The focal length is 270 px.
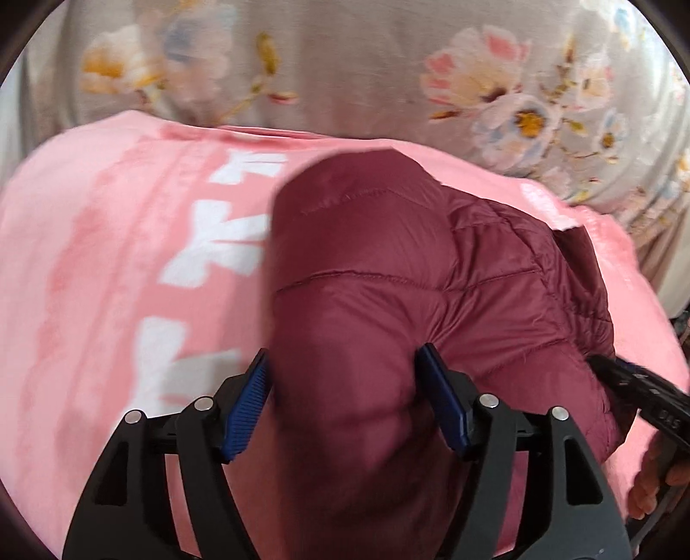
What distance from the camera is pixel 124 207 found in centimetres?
19.9

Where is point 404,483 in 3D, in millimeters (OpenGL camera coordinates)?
(23, -79, -79)

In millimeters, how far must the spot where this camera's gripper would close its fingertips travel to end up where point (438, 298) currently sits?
55

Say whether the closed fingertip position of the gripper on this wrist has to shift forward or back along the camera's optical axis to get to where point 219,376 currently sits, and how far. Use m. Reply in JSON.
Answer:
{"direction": "forward", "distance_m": 0.023}

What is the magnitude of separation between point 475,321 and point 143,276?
257 millimetres

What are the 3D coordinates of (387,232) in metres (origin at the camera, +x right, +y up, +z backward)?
(0.023, 0.025, -0.137)

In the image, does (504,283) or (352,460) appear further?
(504,283)

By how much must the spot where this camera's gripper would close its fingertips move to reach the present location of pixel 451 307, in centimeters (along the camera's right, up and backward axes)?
(5.7, 2.0, -0.2)

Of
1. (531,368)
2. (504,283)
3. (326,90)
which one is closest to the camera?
(531,368)

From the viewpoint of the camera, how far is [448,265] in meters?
0.143

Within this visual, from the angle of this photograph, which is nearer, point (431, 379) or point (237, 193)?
point (431, 379)

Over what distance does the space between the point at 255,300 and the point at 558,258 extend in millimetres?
250

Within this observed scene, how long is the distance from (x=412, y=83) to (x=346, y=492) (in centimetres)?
44.5

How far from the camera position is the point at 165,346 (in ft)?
0.503

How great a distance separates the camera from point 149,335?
0.154m

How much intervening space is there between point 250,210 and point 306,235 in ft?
0.493

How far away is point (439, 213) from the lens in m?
0.165

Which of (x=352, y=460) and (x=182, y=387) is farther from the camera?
(x=182, y=387)

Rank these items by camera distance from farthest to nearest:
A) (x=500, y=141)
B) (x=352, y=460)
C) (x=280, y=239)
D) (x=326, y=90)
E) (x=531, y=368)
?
(x=500, y=141)
(x=326, y=90)
(x=280, y=239)
(x=531, y=368)
(x=352, y=460)

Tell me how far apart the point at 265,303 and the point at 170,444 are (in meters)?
0.150

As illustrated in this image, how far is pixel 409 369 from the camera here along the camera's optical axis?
0.106 meters

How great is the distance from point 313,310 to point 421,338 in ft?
0.171

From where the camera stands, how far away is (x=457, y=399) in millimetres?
74

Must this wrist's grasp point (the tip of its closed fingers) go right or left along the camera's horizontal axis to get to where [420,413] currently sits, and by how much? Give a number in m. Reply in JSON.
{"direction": "right", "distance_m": 0.032}

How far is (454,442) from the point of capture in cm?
6.5

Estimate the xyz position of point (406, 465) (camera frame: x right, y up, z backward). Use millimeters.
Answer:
(24, -73, -83)

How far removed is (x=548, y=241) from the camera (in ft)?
0.555
